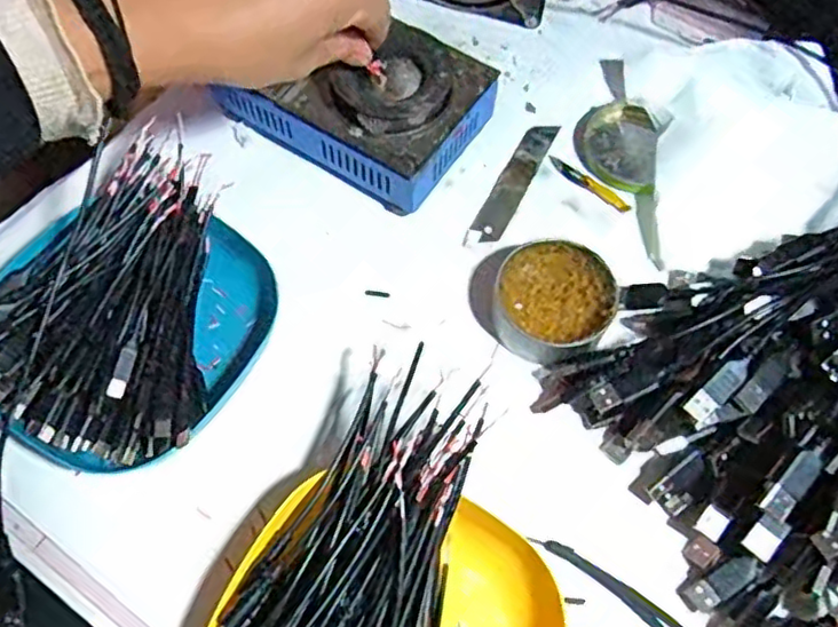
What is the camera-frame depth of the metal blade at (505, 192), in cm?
43.8
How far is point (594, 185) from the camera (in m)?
0.434
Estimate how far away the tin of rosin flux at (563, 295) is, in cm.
38.3
